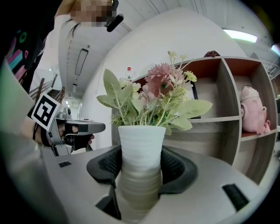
Give me the depth of the vase at pixel column 141, row 148. Use m. Reply in plain English.
It's 0.073 m away.

Which object has the greater depth, the surface at column 142, row 135 or the surface at column 94, row 66? Reply in plain English.
The surface at column 94, row 66 is farther.

what depth is the surface at column 128, row 162 at
Use m. Reply in plain English.
About 0.076 m from the camera.

Judging by depth only, is the surface at column 89, row 64 nearer to the viewer than the surface at column 107, row 102? True or false?
False.

Which one is farther, camera-wise: the surface at column 137, row 66 or the surface at column 193, row 82? Reply in plain English.
The surface at column 137, row 66 lies farther out.

